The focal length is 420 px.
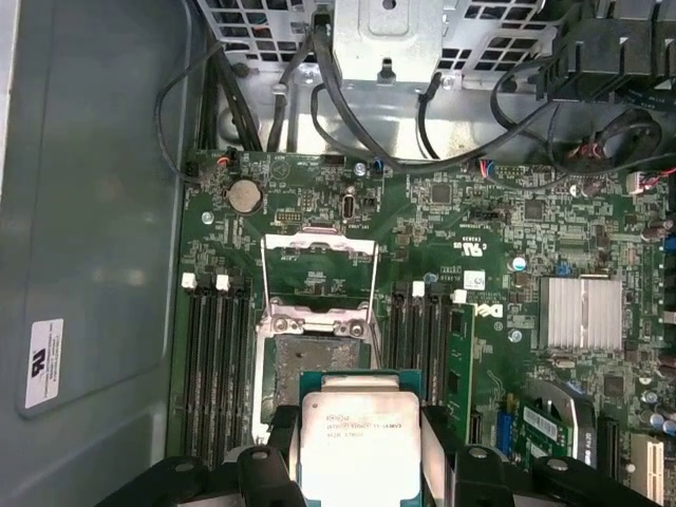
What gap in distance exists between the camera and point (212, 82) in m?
0.283

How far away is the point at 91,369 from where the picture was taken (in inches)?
7.11

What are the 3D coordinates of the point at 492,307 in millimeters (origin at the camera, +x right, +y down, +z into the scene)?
(97, 31, 257)

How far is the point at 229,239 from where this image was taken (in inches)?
10.38

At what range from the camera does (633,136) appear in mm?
261

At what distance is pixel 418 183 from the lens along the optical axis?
0.864 ft

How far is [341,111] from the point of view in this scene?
0.208 meters

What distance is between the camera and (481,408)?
0.833ft

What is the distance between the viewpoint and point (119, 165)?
19.5cm

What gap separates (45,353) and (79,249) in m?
0.042

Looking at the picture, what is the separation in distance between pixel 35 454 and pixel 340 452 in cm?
11.0

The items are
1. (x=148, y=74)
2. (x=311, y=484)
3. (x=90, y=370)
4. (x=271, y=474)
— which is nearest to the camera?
(x=271, y=474)

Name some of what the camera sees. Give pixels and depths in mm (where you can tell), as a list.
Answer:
- cpu (359,437): 150 mm
- finned heat sink (581,313): 245 mm
- cover (318,241)

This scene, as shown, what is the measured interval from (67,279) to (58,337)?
22 millimetres

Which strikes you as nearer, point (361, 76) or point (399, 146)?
point (361, 76)

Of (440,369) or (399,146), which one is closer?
(440,369)

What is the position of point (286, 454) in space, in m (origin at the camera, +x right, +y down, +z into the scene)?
(-0.014, 0.056, 0.118)

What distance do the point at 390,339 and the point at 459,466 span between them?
0.151 m
